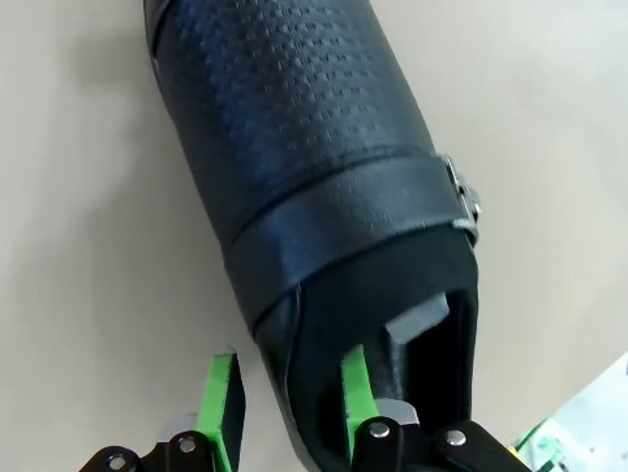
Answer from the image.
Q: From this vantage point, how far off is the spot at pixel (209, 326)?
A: about 8.0 in
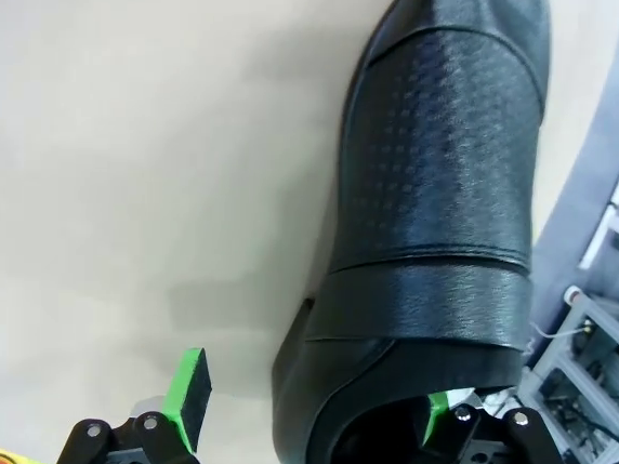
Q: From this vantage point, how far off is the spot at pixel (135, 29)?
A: about 5.1 in
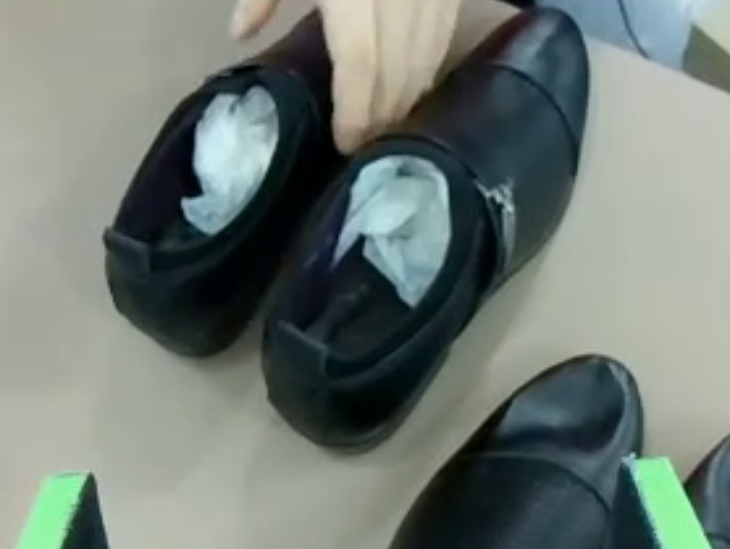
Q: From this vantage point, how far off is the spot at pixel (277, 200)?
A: about 17.1 in
